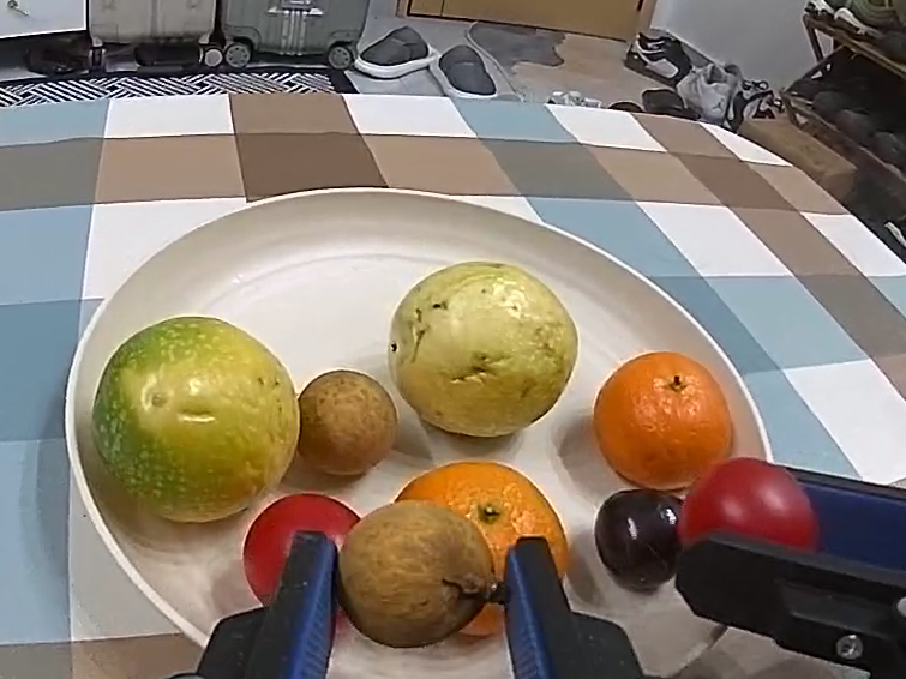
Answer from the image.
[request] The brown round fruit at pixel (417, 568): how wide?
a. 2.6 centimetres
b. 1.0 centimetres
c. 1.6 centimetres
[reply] a
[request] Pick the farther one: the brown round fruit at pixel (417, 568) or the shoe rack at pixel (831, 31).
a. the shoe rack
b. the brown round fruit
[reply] a
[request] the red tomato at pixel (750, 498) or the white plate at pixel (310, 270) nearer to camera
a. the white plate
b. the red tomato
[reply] b
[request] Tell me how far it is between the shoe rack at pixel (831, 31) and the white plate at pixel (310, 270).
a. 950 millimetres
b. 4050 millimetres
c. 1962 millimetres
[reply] c
